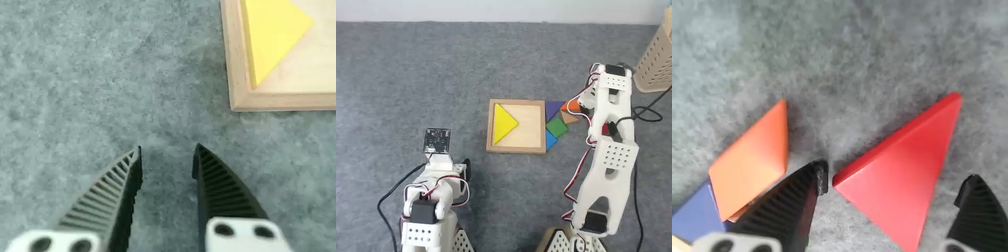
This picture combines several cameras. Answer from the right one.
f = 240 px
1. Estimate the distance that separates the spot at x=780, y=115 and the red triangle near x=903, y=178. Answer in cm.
6 cm
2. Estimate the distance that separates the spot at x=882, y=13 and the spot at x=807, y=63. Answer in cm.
3 cm
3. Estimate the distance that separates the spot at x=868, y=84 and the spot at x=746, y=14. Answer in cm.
5 cm
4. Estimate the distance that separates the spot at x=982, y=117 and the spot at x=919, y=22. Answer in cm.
5 cm
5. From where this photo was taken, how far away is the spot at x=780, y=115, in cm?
10 cm
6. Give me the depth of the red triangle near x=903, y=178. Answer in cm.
11 cm
